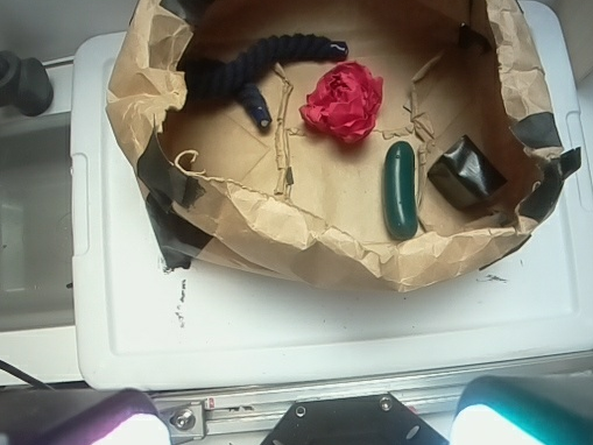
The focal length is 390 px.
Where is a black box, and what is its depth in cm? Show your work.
Location: (468, 172)
Opposite edges: (444, 154), (485, 199)
Size in the image = sqrt((485 - 444)^2 + (199 - 154)^2) = 61 px
Physical size: about 4.0 cm
Distance from the camera = focal length * physical size / size in the image = 390 * 4.0 / 61 = 25.6 cm
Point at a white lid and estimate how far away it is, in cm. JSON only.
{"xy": [327, 330], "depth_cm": 29.1}
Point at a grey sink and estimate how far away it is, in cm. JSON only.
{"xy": [2, 248], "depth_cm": 32.6}
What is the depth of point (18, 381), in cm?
30.1
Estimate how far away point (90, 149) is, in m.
0.308
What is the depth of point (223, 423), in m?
0.289
